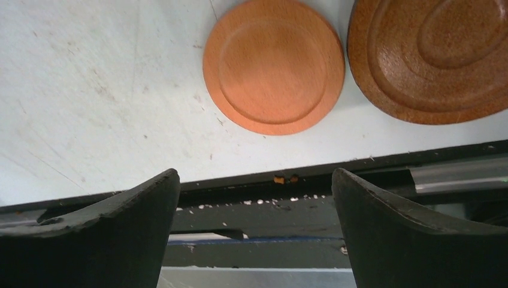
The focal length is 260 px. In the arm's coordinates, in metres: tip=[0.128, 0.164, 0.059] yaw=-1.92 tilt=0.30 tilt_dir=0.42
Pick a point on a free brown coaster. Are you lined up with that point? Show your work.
Free brown coaster: at (274, 56)
Spot straight below the gripper: (270, 127)
Offset right in the image ≈ 0.001 m
Offset up in the image ≈ 0.052 m
Image right, in the arm's axes = (cos(yaw), sin(yaw)) = (cos(-1.92), sin(-1.92)) = (-0.342, -0.940)
Image up, in the arm's axes = (-sin(yaw), cos(yaw)) = (0.940, -0.342)
Move = offset right × image right + offset up × image up = 0.001 × (-0.342, -0.940) + 0.052 × (0.940, -0.342) = (0.049, -0.019) m
Goal = tip + move = (0.128, 0.164) + (0.049, -0.019) = (0.177, 0.145) m
Distance to move = √(0.049² + (-0.019)²) = 0.053 m
Lined up (within 0.02 m)? 0.053 ≥ 0.02, so no
